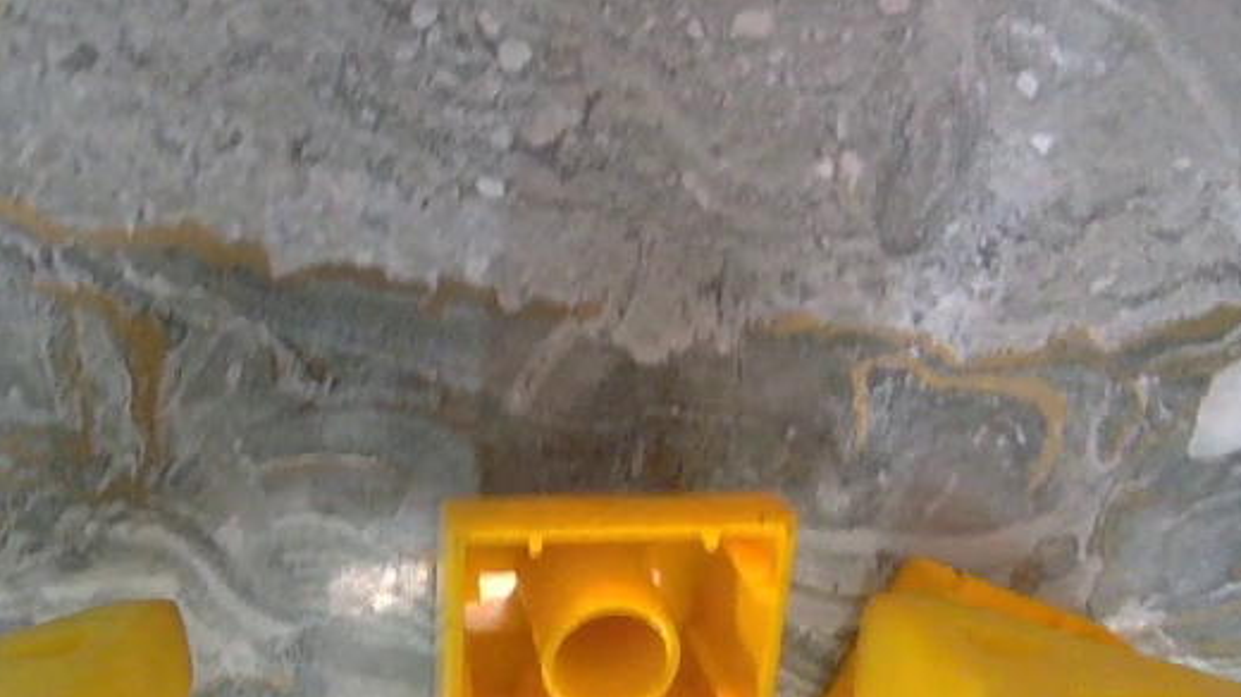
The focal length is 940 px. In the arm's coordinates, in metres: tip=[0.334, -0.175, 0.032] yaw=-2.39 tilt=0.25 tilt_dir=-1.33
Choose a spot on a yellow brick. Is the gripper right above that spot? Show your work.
Yellow brick: pixel (616, 683)
Going straight down, the gripper lands at: (518, 654)
Gap right in the image ≈ 0.009 m
Gap up in the image ≈ -0.001 m
Image right, in the arm's axes = (cos(yaw), sin(yaw)) = (cos(-2.39), sin(-2.39)) = (-0.731, -0.683)
Image up, in the arm's axes = (-sin(yaw), cos(yaw)) = (0.683, -0.731)
Move = gap right × image right + gap up × image up = 0.009 × (-0.731, -0.683) + (-0.001) × (0.683, -0.731) = (-0.007, -0.005) m
New position = tip + move = (0.334, -0.175) + (-0.007, -0.005) = (0.327, -0.180) m
Length of the move = √((-0.007)² + (-0.005)²) = 0.009 m
Lined up (within 0.02 m)? 0.009 < 0.02, so yes
